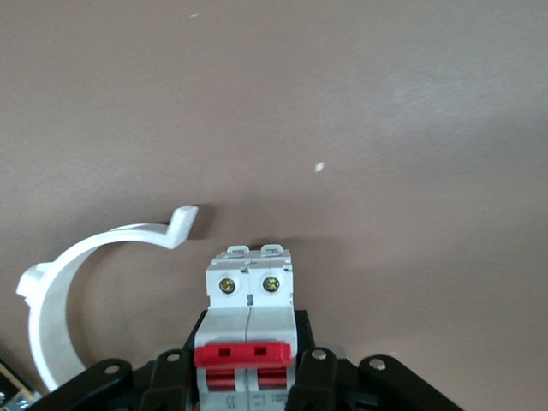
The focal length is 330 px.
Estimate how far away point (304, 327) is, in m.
0.140
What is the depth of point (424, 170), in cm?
17.7
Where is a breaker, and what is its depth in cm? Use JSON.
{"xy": [251, 321], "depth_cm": 12.7}
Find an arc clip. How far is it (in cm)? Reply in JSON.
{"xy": [56, 294], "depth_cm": 18.7}
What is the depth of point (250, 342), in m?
0.115
